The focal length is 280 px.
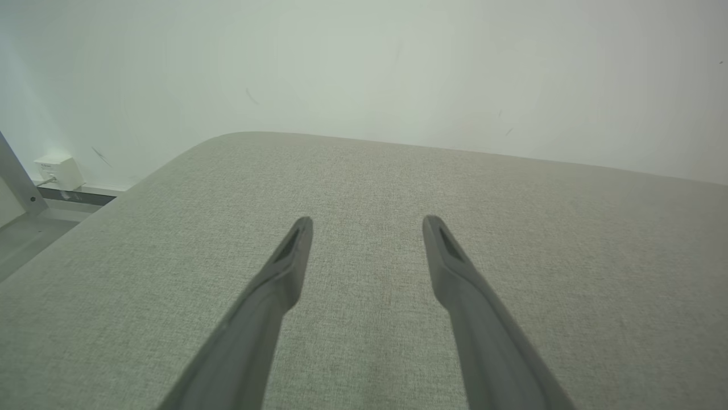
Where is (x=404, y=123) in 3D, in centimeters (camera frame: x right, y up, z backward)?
(9.0, 20.7, -61.5)

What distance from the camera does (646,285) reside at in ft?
0.728

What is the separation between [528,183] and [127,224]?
45.8 centimetres

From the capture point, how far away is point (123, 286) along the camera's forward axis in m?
0.206

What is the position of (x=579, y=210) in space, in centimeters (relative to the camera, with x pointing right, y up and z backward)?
(24.5, 0.5, -30.4)

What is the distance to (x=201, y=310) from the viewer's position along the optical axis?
0.193 meters

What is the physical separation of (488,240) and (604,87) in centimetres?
55.2

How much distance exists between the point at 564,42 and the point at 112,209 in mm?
767

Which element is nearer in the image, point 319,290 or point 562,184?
point 319,290

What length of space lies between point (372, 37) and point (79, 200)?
919mm

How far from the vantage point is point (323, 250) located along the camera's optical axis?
236 mm

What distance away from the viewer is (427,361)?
174mm

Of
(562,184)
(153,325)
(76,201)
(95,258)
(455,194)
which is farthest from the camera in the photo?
(76,201)

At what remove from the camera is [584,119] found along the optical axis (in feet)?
1.885

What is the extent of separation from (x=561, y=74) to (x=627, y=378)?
0.581 meters

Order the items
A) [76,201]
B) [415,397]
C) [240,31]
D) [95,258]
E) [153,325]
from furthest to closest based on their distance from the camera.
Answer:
[76,201]
[240,31]
[95,258]
[153,325]
[415,397]

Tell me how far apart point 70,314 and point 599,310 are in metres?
0.395

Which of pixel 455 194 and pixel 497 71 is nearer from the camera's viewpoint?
pixel 455 194

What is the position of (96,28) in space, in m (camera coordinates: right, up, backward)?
(-0.565, 0.397, -0.538)

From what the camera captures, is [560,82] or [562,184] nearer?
[562,184]

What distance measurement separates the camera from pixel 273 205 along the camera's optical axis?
28.3cm

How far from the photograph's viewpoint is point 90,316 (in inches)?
7.31

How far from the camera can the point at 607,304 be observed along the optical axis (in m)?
0.207
